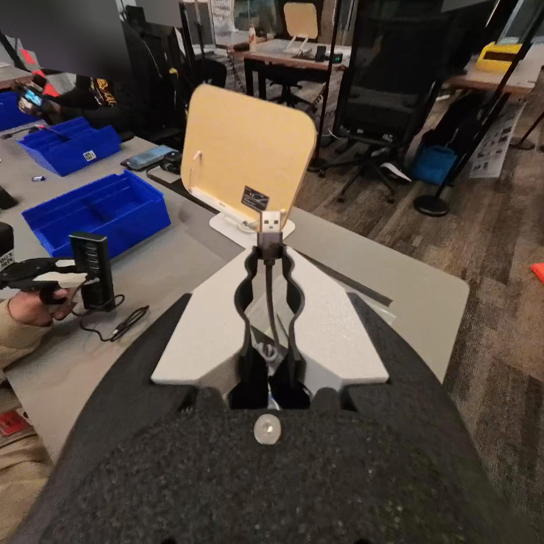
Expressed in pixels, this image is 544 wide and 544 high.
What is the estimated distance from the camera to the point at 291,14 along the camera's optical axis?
2.07m

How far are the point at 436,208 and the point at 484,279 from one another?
617 millimetres

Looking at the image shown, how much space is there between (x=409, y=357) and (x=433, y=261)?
5.511 feet

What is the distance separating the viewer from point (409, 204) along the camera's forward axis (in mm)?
1785

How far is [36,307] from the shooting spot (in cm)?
41.1

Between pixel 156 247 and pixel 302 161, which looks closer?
pixel 302 161

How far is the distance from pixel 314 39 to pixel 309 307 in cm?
326.8

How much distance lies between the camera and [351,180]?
1.82 meters

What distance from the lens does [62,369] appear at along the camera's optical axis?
44.1cm

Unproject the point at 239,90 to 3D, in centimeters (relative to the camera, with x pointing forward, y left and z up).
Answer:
(301.4, 43.2, 239.7)

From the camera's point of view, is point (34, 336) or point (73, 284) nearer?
point (73, 284)

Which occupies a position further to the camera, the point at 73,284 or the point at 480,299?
the point at 480,299

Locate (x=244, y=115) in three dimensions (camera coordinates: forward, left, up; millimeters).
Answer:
(459, 54, 315)

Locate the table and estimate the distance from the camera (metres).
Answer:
(391,266), 0.580 metres

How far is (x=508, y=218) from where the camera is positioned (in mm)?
1658

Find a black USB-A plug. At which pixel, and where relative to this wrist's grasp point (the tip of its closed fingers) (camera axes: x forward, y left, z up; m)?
(270,229), offset (-0.011, 0.000, 0.011)

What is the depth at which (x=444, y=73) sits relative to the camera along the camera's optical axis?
4.135 ft

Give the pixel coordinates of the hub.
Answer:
(92, 273)

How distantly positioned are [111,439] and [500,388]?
148.1 cm

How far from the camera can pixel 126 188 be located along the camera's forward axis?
723 mm
